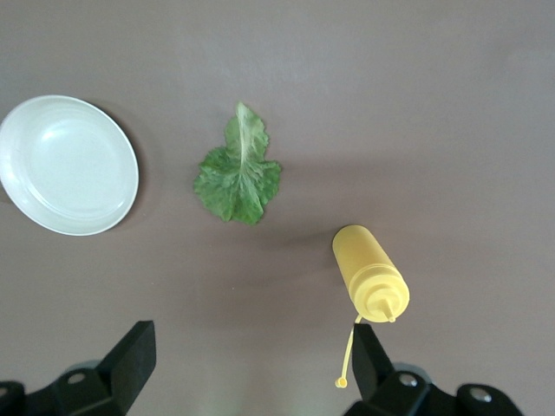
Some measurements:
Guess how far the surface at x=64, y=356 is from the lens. Approximately 58.5 centimetres.
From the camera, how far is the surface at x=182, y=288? Somewhere near 54.8 centimetres.
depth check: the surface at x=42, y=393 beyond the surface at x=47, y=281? No.
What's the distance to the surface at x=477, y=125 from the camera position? The camera is 47.5 centimetres from the surface at x=477, y=125.
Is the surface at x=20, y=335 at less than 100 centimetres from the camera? Yes.
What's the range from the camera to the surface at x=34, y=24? About 44.2 centimetres from the camera.
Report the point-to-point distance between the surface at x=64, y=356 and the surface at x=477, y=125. I get 77.0 centimetres.
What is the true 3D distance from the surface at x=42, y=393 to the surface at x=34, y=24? I'd say 51.7 centimetres.
